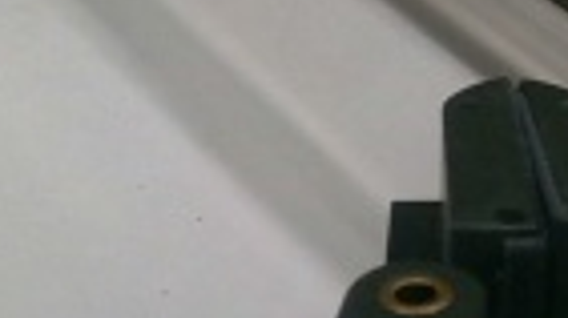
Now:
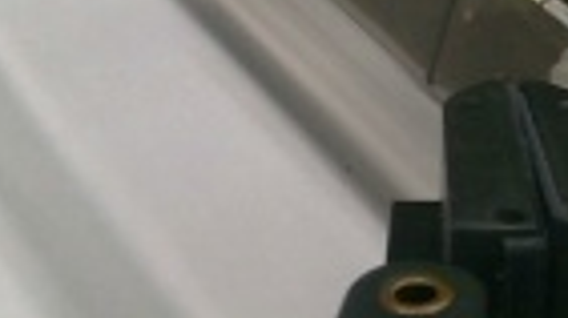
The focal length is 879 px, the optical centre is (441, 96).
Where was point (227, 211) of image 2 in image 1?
[270, 6]
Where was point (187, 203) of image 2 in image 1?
[236, 0]
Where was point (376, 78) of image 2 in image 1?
out of view
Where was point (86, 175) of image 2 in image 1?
out of view
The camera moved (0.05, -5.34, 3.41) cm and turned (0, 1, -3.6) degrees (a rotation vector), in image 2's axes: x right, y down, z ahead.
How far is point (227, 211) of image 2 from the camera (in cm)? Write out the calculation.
Match in image 1: (270, 6)
Lens distortion: small
Without the rotation = (270, 6) rotated by (0, -1, 3.6) degrees = (260, -5)
Parallax in y = -5 - 211 = -216 px
Pixels from centre = -5 - 96 = -101 px
Depth = (focal length · move down - pixels from centre · move ahead) / parallax = (879 · (-5.34) - (-101) · 3.41) / (-216) = (-4693.86 - (-344.41)) / (-216) = -4349.45 / (-216) = 20.1 cm
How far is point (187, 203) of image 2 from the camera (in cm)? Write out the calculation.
Match in image 1: (236, 0)
Lens distortion: small
Without the rotation = (236, 0) rotated by (0, -1, 3.6) degrees = (226, -14)
Parallax in y = -14 - 203 = -217 px
Pixels from centre = -14 - 96 = -110 px
Depth = (focal length · move down - pixels from centre · move ahead) / parallax = (879 · (-5.34) - (-110) · 3.41) / (-217) = (-4693.86 - (-375.1)) / (-217) = -4318.76 / (-217) = 19.9 cm
